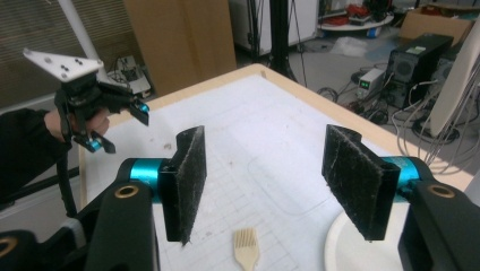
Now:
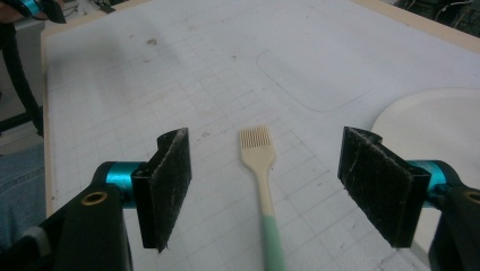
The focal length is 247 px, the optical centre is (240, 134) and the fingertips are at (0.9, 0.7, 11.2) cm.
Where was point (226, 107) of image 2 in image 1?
[224, 210]
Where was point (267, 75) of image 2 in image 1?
[255, 180]
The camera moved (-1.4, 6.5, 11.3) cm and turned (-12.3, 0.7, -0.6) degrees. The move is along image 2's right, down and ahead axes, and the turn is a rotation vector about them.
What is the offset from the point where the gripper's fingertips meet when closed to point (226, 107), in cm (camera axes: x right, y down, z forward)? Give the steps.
Match in image 1: (224, 210)
Lens distortion: small
With the camera's turn undone = (224, 210) rotated by (12.3, -0.7, 0.6) degrees = (221, 155)
Disparity in y = 155 - 107 = 48 px
Pixels from centre = 155 - 134 = 21 px
Depth = (focal length · move down - pixels from centre · move ahead) / disparity = (247 · 6.5 - 21 · 11.3) / 48 = (1605.5 - 237.3) / 48 = 1368.2 / 48 = 28.5 cm
Right of the camera = (x - centre x) · depth / focal length = (226 - 240) · 28.5 / 247 = -1.6 cm
Down from the camera = (y - centre y) · depth / focal length = (107 - 134) · 28.5 / 247 = -3.1 cm
Offset = (right, down, depth) - fingertips = (-1.6, -3.1, 28.5) - (0.9, 0.7, 11.2) = (-2.5, -3.8, 17.3) cm
If I closed now, would that point be between the fingertips? no
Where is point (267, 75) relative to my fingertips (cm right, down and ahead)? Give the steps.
Match in image 1: (255, 180)
Lens distortion: small
With the camera's turn undone = (255, 180) rotated by (12.3, -0.7, 0.6) degrees = (252, 127)
Disparity in y = 127 - 75 = 52 px
Pixels from centre = 127 - 134 = -7 px
Depth = (focal length · move down - pixels from centre · move ahead) / disparity = (247 · 6.5 - (-7) · 11.3) / 52 = (1605.5 - (-79.1)) / 52 = 1684.6 / 52 = 32.4 cm
Right of the camera = (x - centre x) · depth / focal length = (267 - 240) · 32.4 / 247 = 3.5 cm
Down from the camera = (y - centre y) · depth / focal length = (75 - 134) · 32.4 / 247 = -7.7 cm
Offset = (right, down, depth) - fingertips = (3.5, -7.7, 32.4) - (0.9, 0.7, 11.2) = (2.6, -8.4, 21.2) cm
If I closed now, would that point be between the fingertips? no
